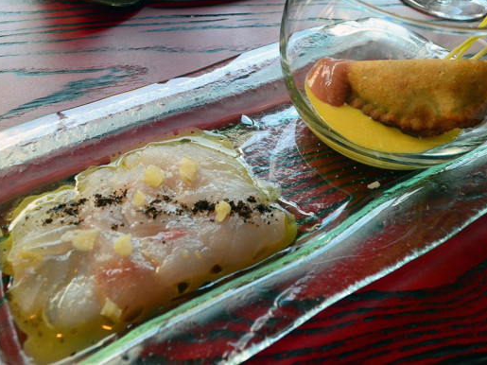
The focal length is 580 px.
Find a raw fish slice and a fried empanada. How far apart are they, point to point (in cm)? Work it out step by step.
Raw fish slice: at (136, 241), depth ≈ 21.0 cm
Fried empanada: at (422, 90), depth ≈ 23.6 cm
Gap in the image plane ≈ 12.6 cm
Depth gap = 23.6 − 21.0 = 2.6 cm
Distance = √(gap in the image plane² + depth gap²) = √(12.6² + 2.6²) = 12.9 cm
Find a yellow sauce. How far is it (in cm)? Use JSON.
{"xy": [373, 129], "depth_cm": 24.6}
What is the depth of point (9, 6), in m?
0.379
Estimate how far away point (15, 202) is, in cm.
23.1
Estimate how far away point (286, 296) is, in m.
0.206
